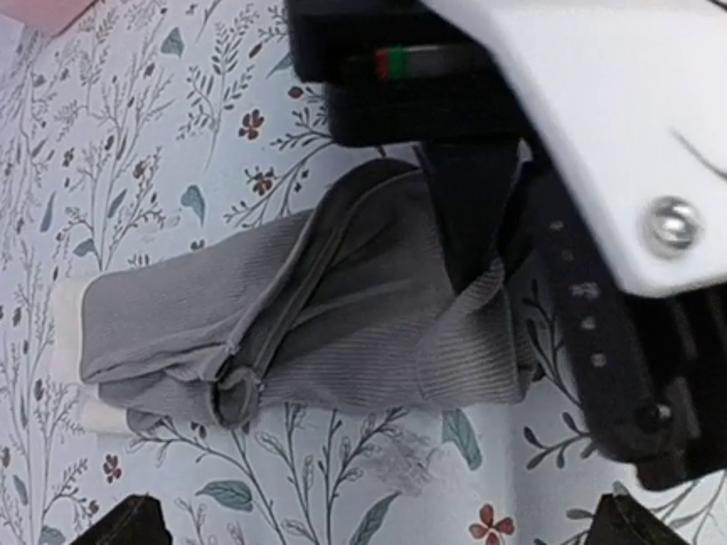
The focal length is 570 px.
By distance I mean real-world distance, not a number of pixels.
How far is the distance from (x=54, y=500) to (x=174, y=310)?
18.9 centimetres

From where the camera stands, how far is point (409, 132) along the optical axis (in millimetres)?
111

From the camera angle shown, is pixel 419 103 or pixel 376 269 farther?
pixel 376 269

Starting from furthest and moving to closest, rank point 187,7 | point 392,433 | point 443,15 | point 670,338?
1. point 187,7
2. point 392,433
3. point 443,15
4. point 670,338

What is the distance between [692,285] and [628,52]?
35 millimetres

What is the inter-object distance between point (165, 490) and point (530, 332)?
188 mm

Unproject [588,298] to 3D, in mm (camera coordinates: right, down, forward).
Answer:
(30, 4, 72)

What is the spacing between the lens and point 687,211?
0.06 meters

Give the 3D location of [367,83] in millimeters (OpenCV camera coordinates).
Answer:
(1, -35, 103)

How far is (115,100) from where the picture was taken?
0.37 metres

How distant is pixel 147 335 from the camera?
0.24 m

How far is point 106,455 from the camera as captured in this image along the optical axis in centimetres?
28.6

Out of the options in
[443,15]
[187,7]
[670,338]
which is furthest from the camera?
[187,7]

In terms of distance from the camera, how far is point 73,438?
0.31 m

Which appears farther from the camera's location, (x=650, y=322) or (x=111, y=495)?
(x=111, y=495)

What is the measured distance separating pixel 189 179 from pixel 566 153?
25.9cm

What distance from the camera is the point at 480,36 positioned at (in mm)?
80

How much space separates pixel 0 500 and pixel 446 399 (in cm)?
37.0

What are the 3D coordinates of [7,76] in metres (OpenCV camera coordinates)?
(-0.411, -0.219, 0.546)

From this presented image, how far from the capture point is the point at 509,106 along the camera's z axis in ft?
0.36

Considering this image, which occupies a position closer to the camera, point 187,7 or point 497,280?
point 497,280

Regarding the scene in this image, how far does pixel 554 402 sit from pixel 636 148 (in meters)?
0.12

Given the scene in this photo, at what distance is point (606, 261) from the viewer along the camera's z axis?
6.4 cm
